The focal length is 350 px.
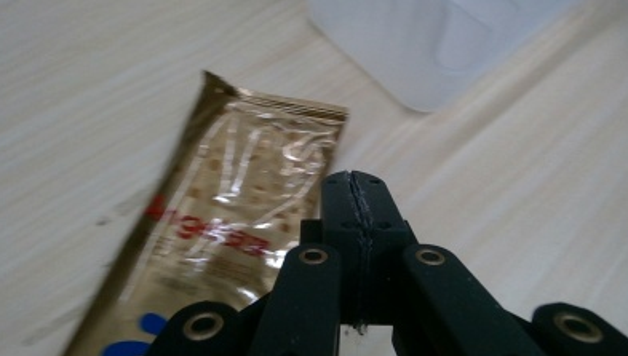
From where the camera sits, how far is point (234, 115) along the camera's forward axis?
19.6 centimetres

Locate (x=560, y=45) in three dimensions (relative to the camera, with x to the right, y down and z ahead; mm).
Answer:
(195, -105, 269)

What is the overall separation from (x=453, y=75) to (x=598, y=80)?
0.373ft

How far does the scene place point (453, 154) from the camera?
8.76 inches

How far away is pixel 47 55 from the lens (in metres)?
0.24

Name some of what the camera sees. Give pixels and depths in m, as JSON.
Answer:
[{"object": "packet", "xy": [227, 203], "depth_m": 0.181}, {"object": "tub", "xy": [427, 42], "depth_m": 0.260}]

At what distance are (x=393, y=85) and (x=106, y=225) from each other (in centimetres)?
19.9

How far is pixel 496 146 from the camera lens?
22.6cm

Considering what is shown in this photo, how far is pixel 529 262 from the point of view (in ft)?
0.64

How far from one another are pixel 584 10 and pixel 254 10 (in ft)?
0.90

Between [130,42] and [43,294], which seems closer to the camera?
[43,294]

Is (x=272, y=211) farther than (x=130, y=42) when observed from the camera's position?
No

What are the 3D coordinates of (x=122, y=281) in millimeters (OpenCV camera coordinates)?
(-95, 52, 173)

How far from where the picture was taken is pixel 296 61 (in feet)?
0.82

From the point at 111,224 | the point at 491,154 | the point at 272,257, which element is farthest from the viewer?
the point at 491,154

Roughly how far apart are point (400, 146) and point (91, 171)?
191 millimetres

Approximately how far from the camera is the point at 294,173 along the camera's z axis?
0.622ft

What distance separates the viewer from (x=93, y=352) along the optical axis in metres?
0.17
